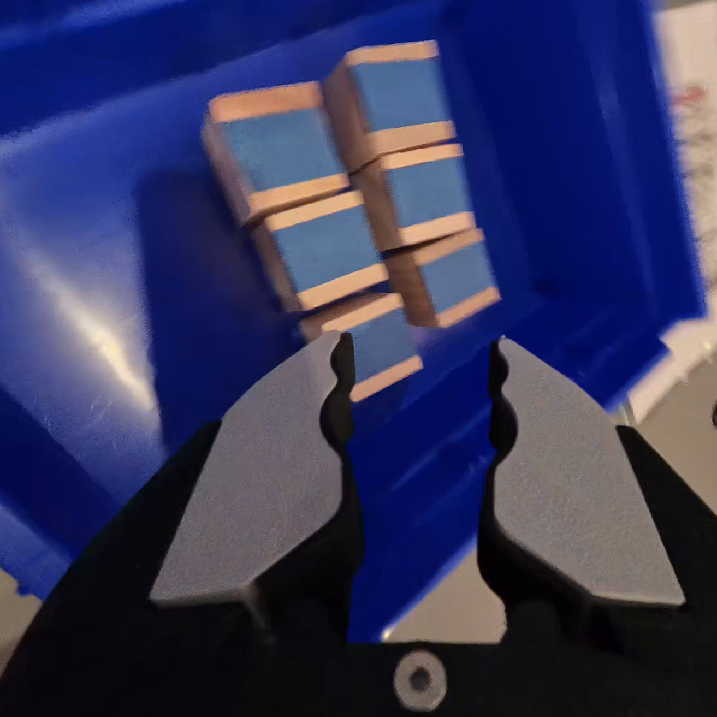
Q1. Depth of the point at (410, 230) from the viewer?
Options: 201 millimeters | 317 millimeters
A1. 201 millimeters

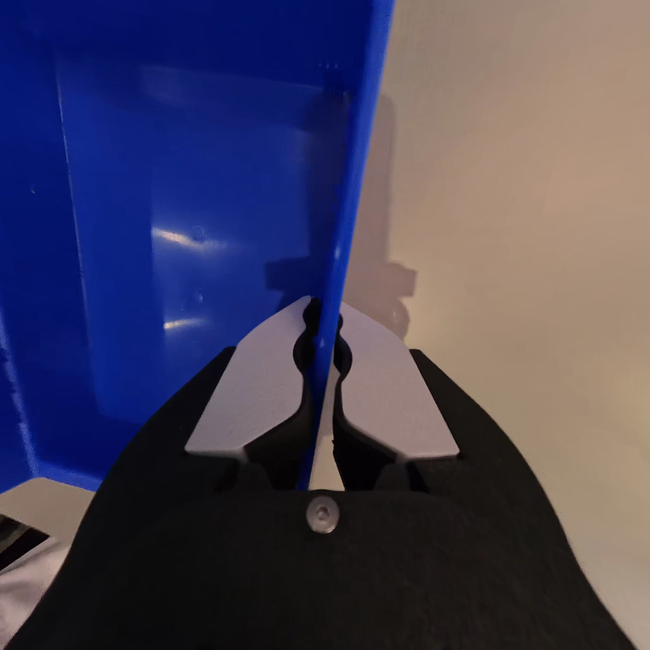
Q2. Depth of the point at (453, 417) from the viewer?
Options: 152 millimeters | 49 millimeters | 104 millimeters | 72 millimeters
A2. 72 millimeters

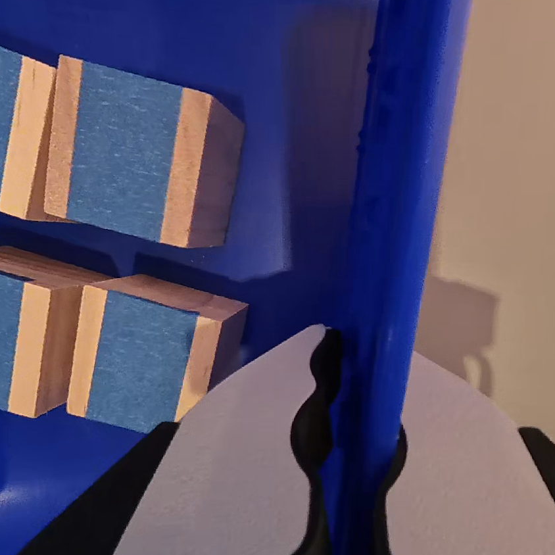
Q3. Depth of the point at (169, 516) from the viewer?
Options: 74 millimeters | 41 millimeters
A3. 74 millimeters

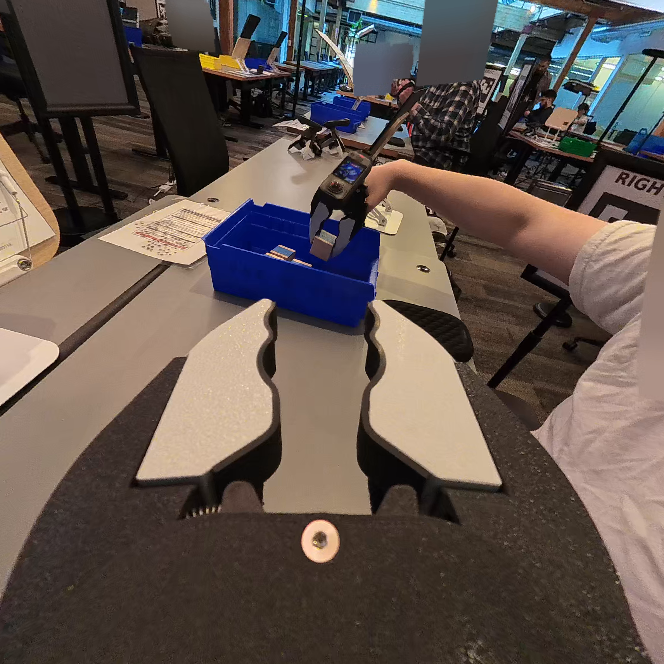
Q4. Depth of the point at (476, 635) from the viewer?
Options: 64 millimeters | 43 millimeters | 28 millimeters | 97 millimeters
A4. 43 millimeters

